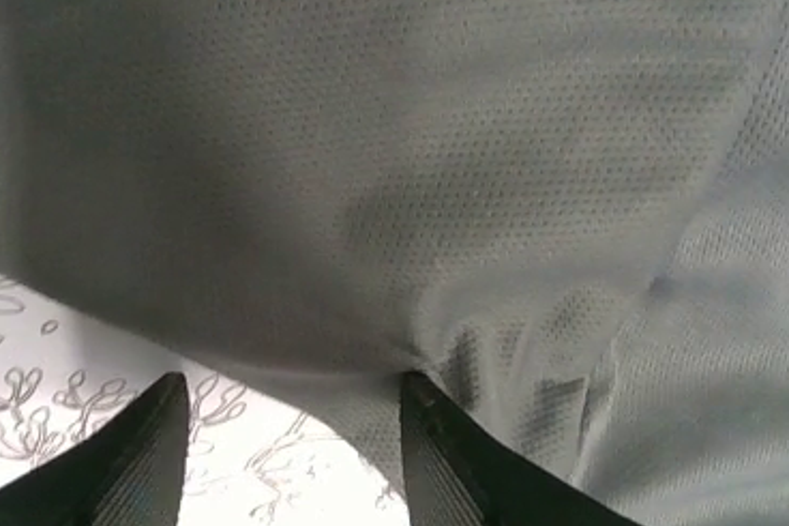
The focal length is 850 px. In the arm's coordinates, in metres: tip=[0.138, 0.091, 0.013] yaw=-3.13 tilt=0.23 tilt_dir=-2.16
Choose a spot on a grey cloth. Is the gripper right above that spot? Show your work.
Grey cloth: pixel (547, 80)
Going straight down, the gripper lands at: (290, 383)
Error right in the picture ≈ 0.037 m
Error up in the picture ≈ 0.056 m
Picture right, in the arm's axes = (cos(yaw), sin(yaw)) = (cos(-3.13), sin(-3.13)) = (-1.000, -0.012)
Picture up, in the arm's axes = (-sin(yaw), cos(yaw)) = (0.012, -1.000)
Move = error right × picture right + error up × picture up = 0.037 × (-1.000, -0.012) + 0.056 × (0.012, -1.000) = (-0.036, -0.056) m
New position = tip + move = (0.138, 0.091) + (-0.036, -0.056) = (0.102, 0.035) m
Length of the move = √((-0.036)² + (-0.056)²) = 0.067 m
Lined up (within 0.02 m)? 0.067 ≥ 0.02, so no
